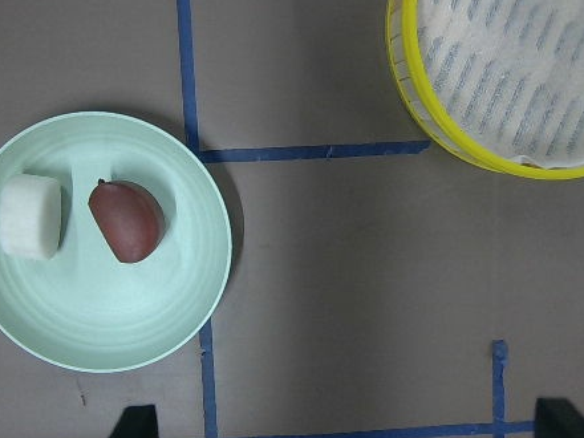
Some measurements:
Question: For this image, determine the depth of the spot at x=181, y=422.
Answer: ~51.3 cm

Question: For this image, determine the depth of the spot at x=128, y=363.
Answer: ~47.9 cm

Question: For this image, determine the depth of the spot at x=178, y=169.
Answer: ~46.9 cm

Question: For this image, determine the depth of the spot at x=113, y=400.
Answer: ~50.8 cm

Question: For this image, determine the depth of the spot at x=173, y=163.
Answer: ~46.8 cm

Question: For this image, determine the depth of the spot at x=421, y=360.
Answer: ~51.1 cm

